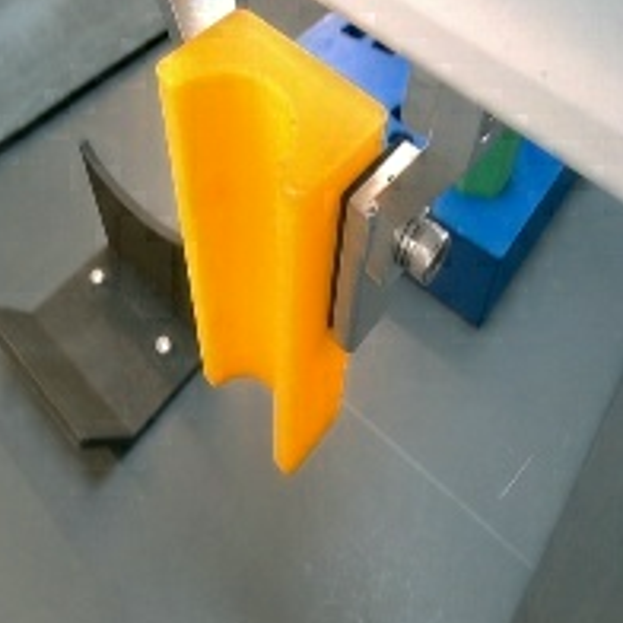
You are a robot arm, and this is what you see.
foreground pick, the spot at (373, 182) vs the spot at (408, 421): The spot at (373, 182).
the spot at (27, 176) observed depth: 428 millimeters.
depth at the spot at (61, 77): 478 millimeters.
